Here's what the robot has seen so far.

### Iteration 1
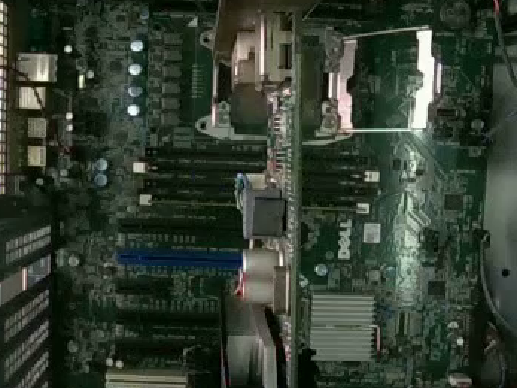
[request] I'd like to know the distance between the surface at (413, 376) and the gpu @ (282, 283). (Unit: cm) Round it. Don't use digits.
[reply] thirty centimetres
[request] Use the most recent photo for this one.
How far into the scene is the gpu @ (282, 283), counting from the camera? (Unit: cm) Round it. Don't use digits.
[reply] fourteen centimetres

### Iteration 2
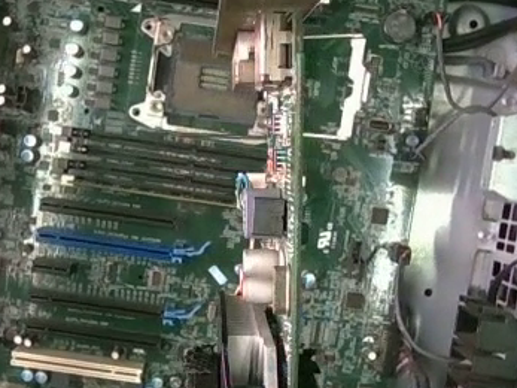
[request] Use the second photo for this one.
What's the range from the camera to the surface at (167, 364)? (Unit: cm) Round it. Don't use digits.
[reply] thirty-nine centimetres
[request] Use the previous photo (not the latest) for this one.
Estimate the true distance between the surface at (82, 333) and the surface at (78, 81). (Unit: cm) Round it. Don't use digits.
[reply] seventeen centimetres
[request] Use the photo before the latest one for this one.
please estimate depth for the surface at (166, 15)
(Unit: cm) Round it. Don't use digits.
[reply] thirty-eight centimetres
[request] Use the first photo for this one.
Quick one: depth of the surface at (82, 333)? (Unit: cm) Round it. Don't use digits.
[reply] thirty-nine centimetres
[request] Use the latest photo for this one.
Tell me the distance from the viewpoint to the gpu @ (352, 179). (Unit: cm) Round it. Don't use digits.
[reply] thirty-nine centimetres
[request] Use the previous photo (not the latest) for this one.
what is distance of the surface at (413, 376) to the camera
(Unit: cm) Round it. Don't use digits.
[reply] forty centimetres
